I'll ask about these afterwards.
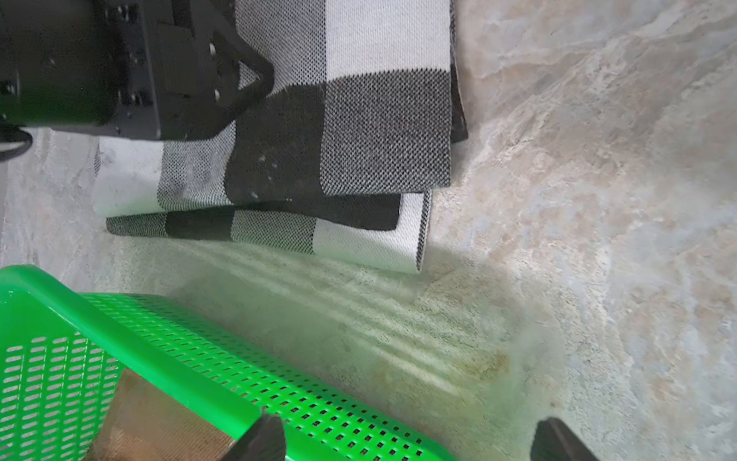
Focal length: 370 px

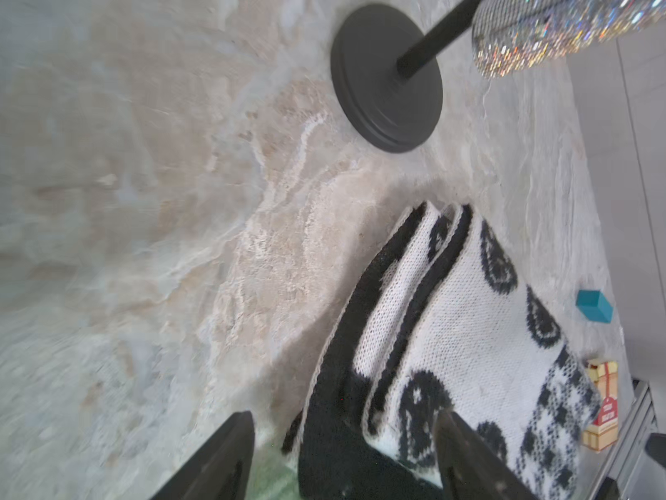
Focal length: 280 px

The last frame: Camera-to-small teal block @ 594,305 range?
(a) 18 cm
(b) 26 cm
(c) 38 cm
c

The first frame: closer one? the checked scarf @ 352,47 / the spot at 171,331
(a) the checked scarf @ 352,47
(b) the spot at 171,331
a

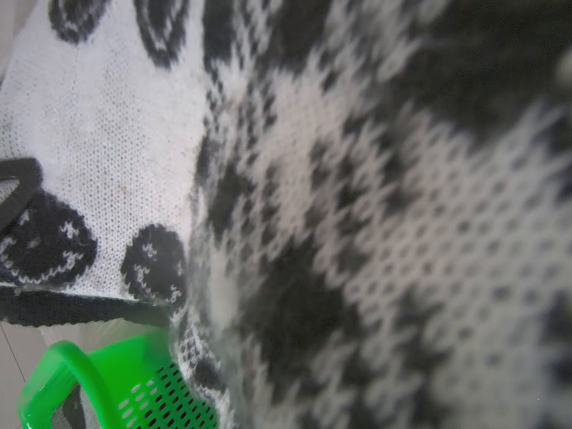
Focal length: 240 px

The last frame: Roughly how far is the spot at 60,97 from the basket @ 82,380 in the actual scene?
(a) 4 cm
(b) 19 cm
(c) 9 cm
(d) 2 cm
b

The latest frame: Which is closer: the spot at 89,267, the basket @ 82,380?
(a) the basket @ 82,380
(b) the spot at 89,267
b

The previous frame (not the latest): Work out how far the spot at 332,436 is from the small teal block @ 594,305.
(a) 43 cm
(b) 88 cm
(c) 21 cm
a

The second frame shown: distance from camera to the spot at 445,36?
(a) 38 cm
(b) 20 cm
b

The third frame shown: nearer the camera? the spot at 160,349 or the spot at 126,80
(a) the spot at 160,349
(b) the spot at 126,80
b

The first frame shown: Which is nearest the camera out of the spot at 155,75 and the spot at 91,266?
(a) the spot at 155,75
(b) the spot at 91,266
a

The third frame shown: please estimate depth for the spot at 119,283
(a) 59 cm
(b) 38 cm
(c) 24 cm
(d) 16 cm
d

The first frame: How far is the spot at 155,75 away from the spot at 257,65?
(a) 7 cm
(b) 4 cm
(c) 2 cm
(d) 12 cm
a

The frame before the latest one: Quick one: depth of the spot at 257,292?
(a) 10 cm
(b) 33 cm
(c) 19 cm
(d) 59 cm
c

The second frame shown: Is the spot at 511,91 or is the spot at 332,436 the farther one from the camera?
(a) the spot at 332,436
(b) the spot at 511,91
b

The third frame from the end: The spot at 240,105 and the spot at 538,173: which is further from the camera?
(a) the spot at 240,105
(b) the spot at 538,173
a

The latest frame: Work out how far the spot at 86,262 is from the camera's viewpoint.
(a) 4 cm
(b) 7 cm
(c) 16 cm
c

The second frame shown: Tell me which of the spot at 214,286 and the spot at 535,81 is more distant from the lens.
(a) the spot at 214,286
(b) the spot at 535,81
b

